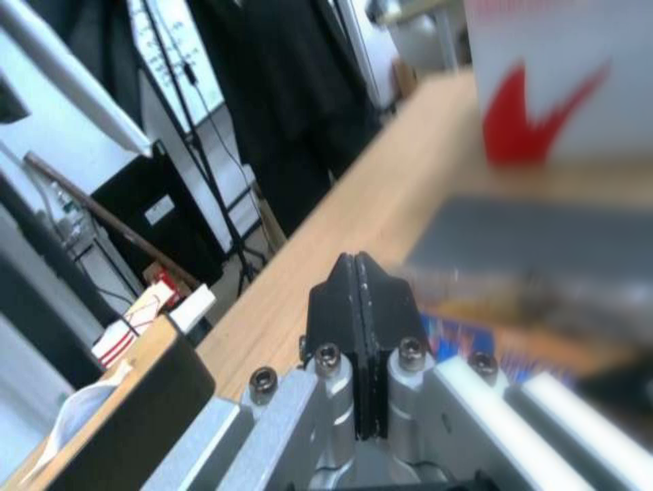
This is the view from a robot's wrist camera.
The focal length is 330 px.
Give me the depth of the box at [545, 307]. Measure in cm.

25.9 centimeters.

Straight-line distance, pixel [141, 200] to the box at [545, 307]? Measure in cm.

234.8 centimeters.

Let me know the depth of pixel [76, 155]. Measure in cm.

191.0 centimeters.

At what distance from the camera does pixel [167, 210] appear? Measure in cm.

224.1 centimeters.

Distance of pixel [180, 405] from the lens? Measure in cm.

37.7 centimeters.

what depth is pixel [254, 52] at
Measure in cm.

88.5 centimeters.

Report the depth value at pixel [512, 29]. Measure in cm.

34.2 centimeters.

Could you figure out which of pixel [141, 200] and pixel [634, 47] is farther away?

Pixel [141, 200].

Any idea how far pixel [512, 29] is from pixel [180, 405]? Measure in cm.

47.6 centimeters.

